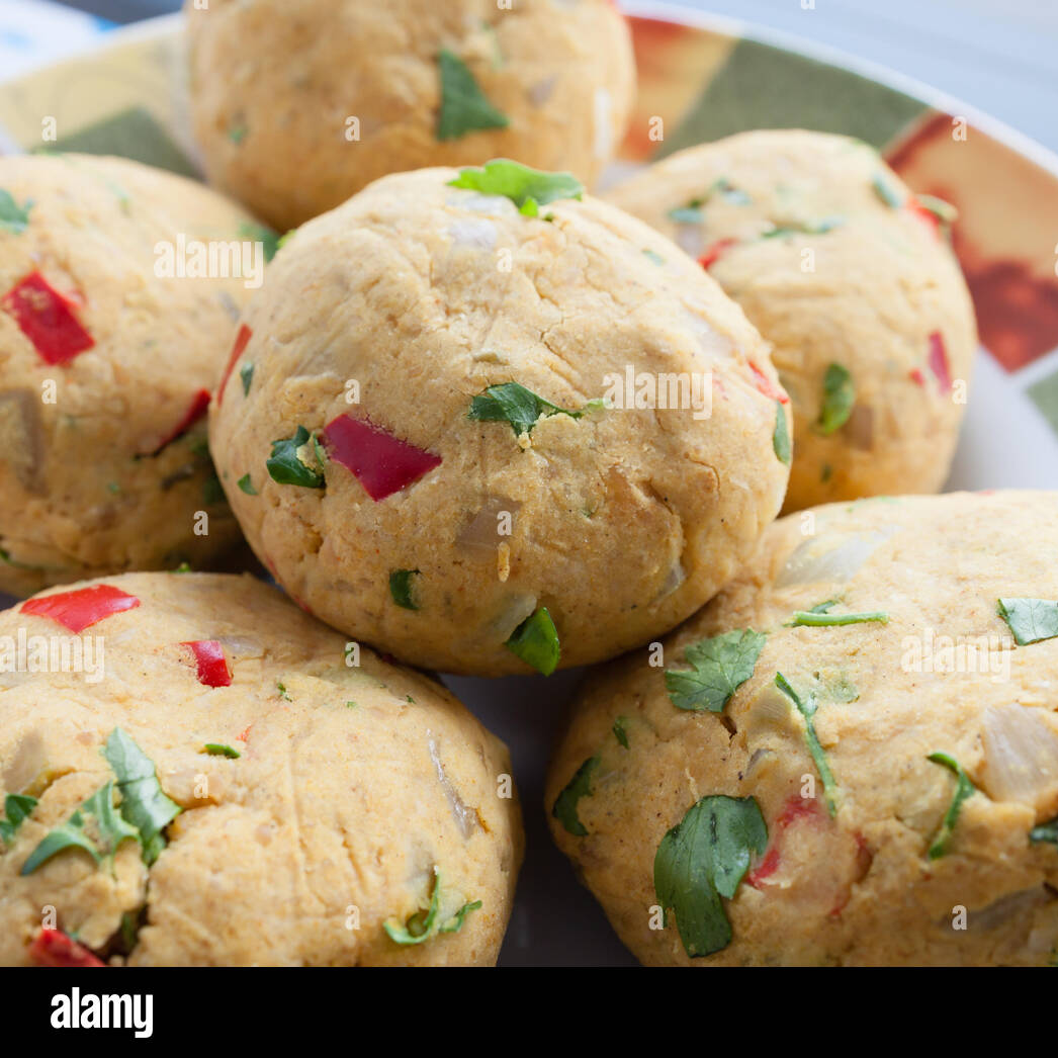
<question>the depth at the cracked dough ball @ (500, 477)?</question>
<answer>8 inches</answer>
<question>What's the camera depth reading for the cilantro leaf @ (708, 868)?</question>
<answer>8 inches</answer>
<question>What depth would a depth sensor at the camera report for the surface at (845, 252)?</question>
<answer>11 inches</answer>
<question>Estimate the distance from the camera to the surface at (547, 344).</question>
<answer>9 inches</answer>
